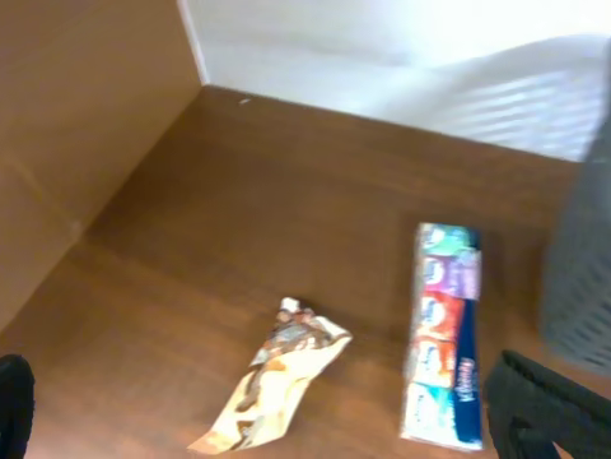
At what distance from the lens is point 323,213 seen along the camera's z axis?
65.9 centimetres

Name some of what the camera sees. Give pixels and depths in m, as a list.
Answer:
- colourful tissue pack [447, 325]: 0.482 m
- crumpled brown-and-cream packet [279, 376]: 0.473 m

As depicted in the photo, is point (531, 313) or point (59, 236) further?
point (59, 236)

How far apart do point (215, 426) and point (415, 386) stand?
9.04 inches

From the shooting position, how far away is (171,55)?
752 mm

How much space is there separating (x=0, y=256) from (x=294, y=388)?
0.44 meters

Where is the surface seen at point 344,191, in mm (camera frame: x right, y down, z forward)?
(62, -61, 682)

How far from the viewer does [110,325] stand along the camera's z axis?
575 mm

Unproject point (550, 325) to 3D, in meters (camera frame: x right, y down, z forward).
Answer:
(0.275, 0.108, 0.478)

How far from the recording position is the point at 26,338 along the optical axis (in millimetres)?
572

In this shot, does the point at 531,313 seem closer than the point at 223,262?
Yes

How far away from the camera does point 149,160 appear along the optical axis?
76.1 centimetres

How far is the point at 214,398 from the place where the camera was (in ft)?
1.67

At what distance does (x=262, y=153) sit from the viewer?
0.75 meters

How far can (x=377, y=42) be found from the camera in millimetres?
652

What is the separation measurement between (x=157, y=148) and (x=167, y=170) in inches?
2.65

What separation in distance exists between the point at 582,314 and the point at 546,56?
0.36m

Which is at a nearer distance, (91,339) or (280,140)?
(91,339)
